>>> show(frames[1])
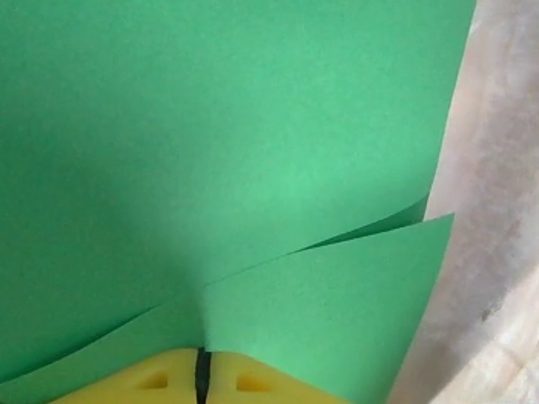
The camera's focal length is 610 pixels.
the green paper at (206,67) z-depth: 76 mm
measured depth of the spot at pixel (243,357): 89 mm
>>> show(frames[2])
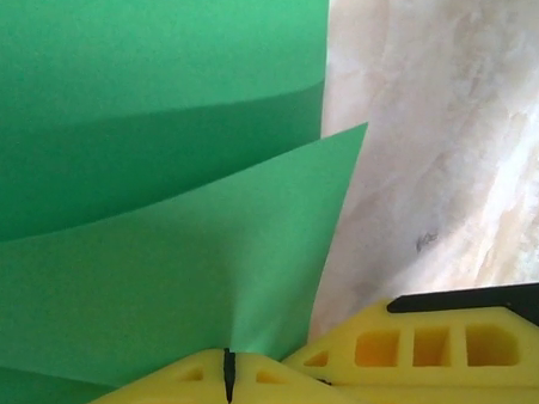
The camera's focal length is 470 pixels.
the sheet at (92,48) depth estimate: 62 mm
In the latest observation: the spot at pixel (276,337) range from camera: 111 mm
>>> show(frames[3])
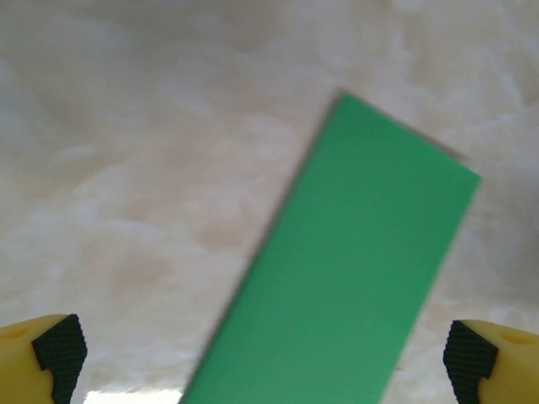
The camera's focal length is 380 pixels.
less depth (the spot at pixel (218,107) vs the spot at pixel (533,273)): the spot at pixel (218,107)
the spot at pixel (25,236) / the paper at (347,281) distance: 160 mm
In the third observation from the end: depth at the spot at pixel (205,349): 97 mm
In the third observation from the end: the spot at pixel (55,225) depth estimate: 67 mm
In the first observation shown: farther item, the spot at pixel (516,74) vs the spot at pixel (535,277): the spot at pixel (535,277)
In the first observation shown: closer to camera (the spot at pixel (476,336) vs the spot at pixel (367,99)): the spot at pixel (367,99)
